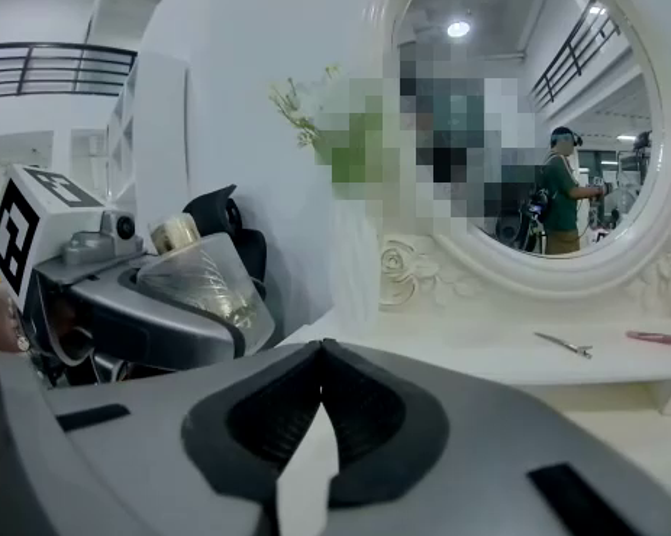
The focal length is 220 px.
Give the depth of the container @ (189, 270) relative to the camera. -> ~105mm
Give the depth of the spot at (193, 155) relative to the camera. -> ~776mm
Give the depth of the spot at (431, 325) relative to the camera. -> ~331mm
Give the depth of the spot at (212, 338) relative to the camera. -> ~89mm
